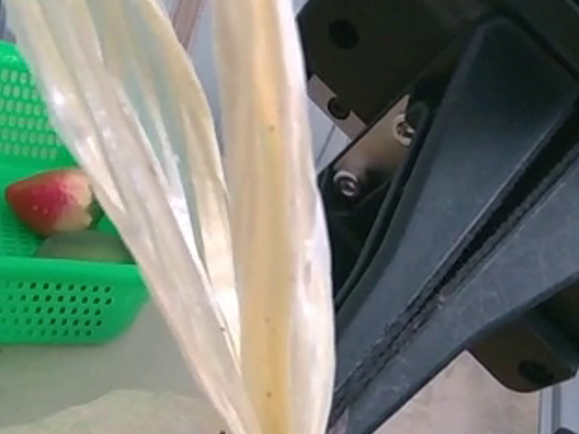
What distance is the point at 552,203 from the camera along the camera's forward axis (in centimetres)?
11.1

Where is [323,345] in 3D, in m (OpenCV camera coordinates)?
(0.005, 0.018, 0.099)

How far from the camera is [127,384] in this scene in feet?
1.542

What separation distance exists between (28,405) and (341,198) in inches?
13.59

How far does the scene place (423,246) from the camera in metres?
0.105

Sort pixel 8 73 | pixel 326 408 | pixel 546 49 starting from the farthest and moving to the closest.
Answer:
pixel 8 73, pixel 546 49, pixel 326 408

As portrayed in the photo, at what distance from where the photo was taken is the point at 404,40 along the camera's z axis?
0.138 metres

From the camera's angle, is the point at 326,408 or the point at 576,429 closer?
the point at 326,408

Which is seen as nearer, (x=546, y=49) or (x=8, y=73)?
(x=546, y=49)

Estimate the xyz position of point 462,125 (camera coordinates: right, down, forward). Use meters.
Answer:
(0.026, -0.014, 0.111)

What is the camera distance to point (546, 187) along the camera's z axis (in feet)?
0.372

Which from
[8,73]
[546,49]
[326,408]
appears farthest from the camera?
[8,73]

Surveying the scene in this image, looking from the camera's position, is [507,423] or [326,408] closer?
[326,408]

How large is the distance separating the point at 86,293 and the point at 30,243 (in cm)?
13.4

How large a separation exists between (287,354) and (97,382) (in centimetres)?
39.5

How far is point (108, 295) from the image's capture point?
17.10 inches

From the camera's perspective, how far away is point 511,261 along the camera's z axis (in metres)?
0.108

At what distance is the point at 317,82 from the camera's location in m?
0.165

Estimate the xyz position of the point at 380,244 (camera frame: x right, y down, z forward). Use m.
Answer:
(0.014, 0.004, 0.112)

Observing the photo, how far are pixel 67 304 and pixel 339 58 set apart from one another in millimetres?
324

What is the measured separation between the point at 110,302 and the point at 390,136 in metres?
0.337

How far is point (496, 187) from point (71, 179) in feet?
1.516

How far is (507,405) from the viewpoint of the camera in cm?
60.0
